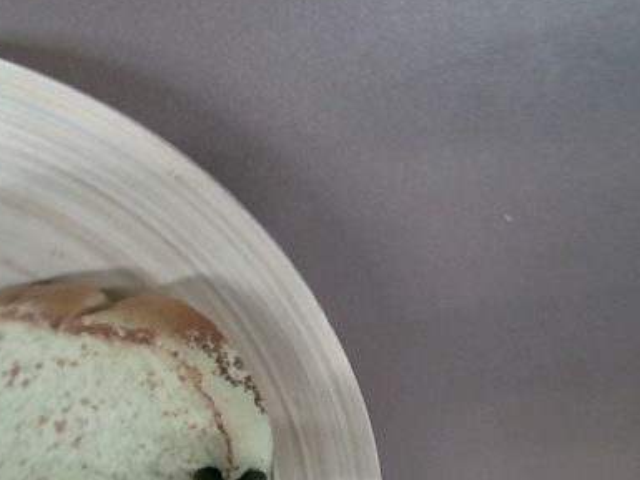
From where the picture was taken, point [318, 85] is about 21 cm away.
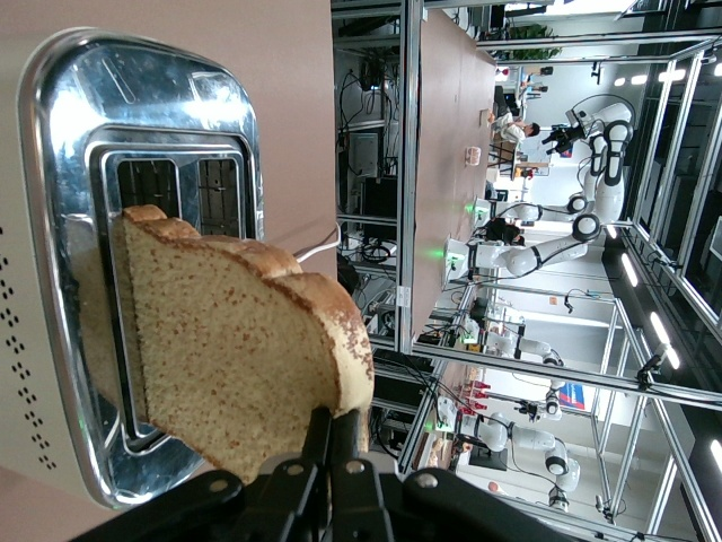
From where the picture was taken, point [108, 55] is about 18 cm away.
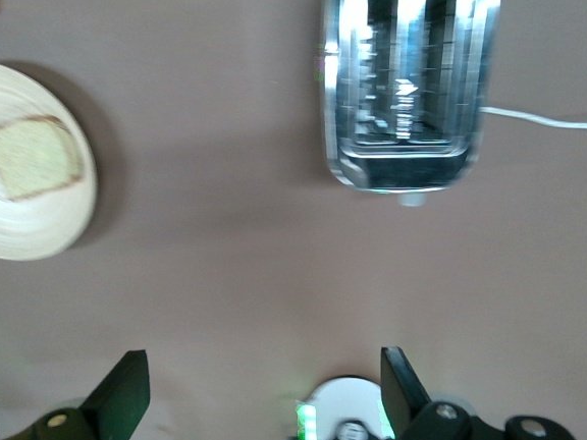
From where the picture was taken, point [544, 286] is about 64 cm away.
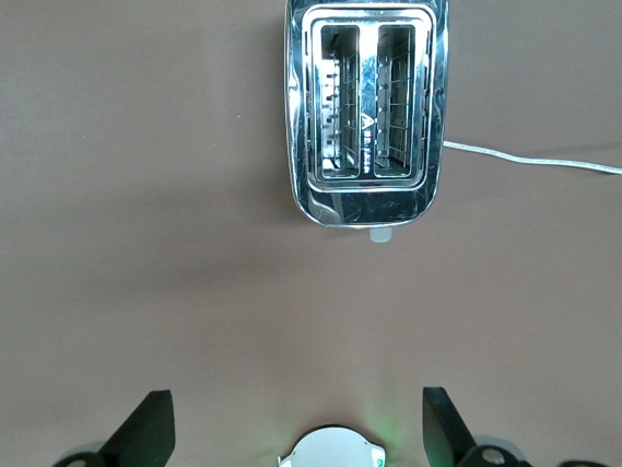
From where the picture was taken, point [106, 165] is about 59 cm away.
